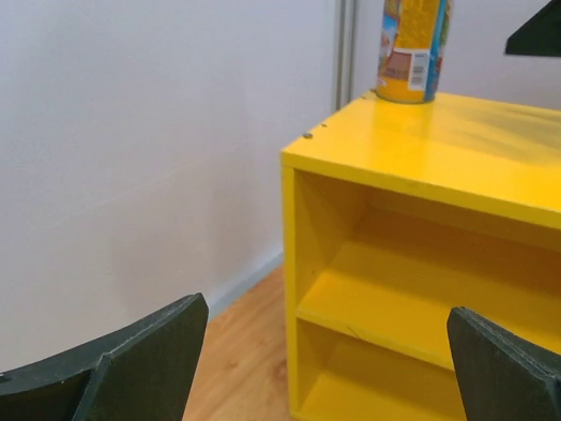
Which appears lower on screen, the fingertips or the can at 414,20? the fingertips
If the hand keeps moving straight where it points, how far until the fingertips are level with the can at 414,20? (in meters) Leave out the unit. 0.338
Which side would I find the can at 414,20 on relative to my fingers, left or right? right
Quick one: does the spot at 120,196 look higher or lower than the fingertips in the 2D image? higher
